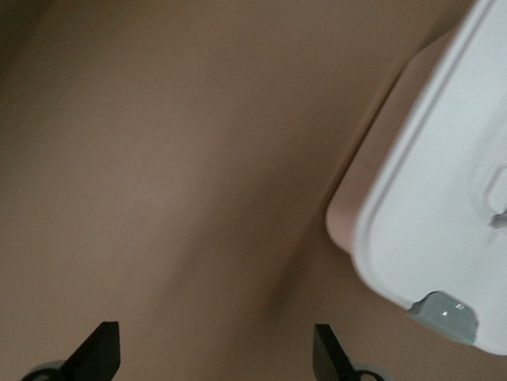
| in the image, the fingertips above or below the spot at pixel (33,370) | Above. |
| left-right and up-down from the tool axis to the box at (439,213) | 19 centimetres right and 5 centimetres up. |
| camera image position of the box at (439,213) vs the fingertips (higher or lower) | Higher. |
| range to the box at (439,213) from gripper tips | 23 centimetres. |
